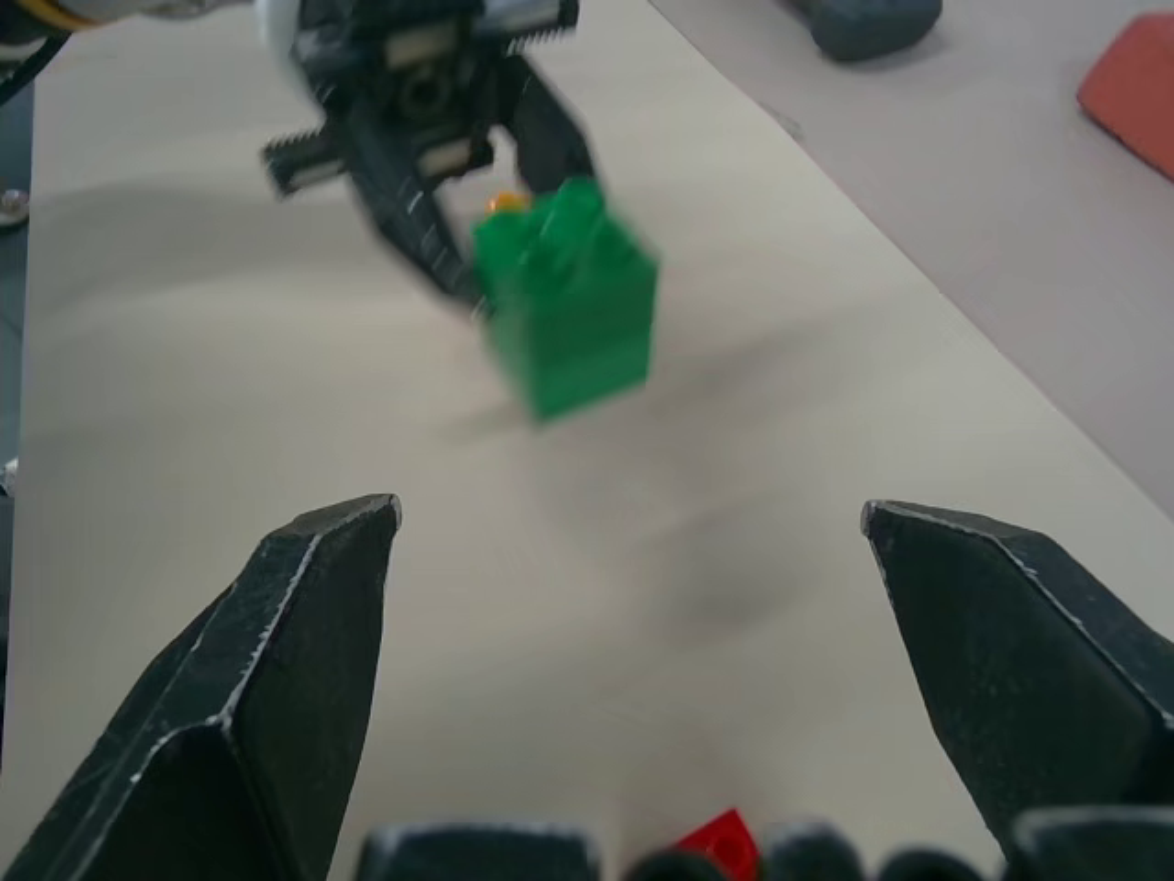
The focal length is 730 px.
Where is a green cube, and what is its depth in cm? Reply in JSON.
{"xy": [569, 279], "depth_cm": 17.7}
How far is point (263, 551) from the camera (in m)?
0.076
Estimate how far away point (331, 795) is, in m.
0.072
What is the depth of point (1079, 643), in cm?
6.4
